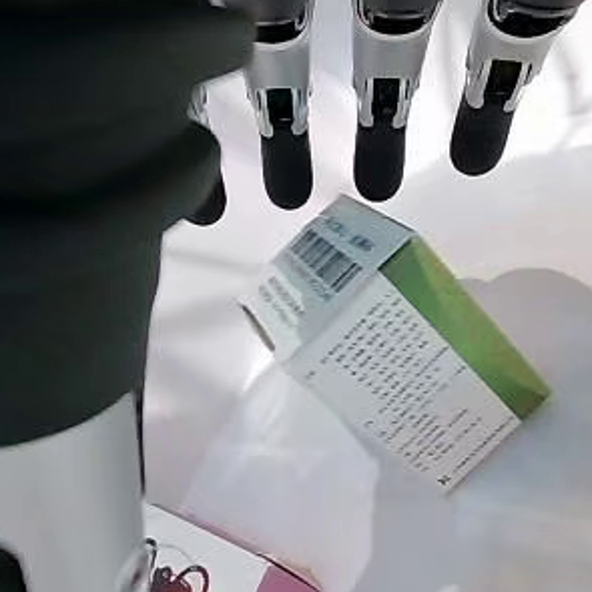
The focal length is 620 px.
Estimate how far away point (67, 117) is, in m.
0.049
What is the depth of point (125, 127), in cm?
5.4
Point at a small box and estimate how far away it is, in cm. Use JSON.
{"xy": [358, 308], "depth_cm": 13.0}
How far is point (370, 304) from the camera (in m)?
0.131
